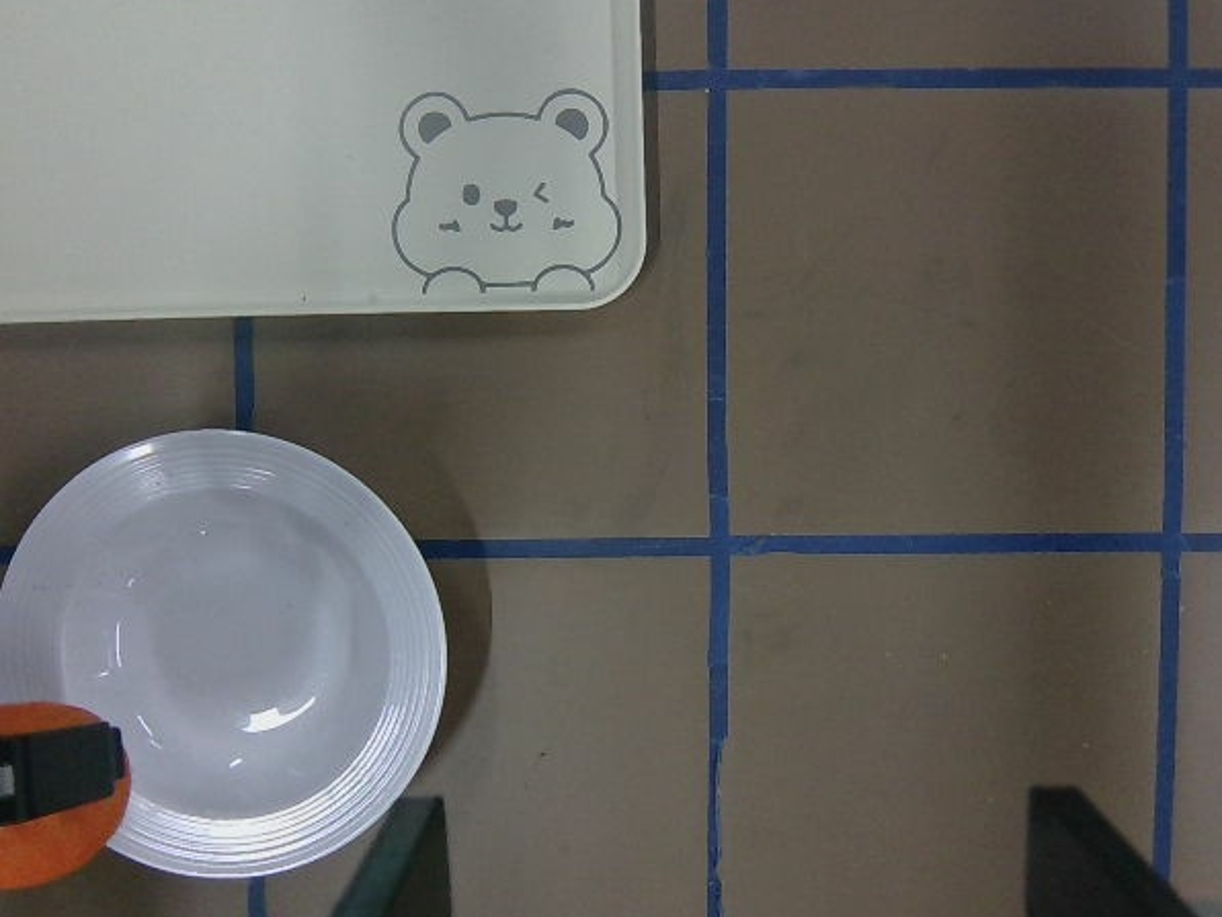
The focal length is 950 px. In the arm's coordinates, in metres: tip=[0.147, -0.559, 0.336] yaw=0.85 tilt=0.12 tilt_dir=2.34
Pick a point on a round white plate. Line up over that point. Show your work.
Round white plate: pixel (216, 591)
Where the gripper would land: (681, 588)
Gap right in the image ≈ -0.239 m
Gap up in the image ≈ 0.006 m
Image right, in the arm's axes = (cos(yaw), sin(yaw)) = (cos(0.85), sin(0.85)) = (0.660, 0.751)
Image up, in the arm's axes = (-sin(yaw), cos(yaw)) = (-0.751, 0.660)
Move = gap right × image right + gap up × image up = -0.239 × (0.660, 0.751) + 0.006 × (-0.751, 0.660) = (-0.162, -0.176) m
Goal = tip + move = (0.147, -0.559) + (-0.162, -0.176) = (-0.015, -0.735) m
Length of the move = √((-0.162)² + (-0.176)²) = 0.239 m
Lined up already (within 0.02 m)? 0.239 ≥ 0.02, so no
